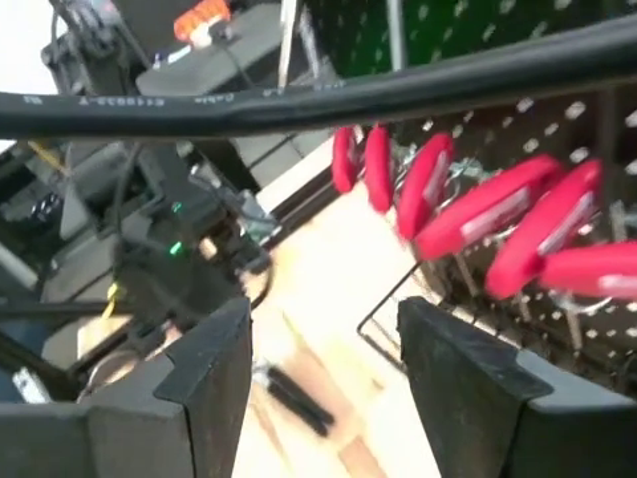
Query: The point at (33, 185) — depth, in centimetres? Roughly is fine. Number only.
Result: 316
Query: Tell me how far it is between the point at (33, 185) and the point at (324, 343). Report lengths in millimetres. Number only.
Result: 3459
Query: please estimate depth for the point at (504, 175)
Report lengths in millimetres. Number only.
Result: 219
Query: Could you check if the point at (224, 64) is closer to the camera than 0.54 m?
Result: No
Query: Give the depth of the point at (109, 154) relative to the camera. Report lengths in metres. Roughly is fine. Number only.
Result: 0.40
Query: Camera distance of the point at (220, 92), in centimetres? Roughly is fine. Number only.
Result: 93
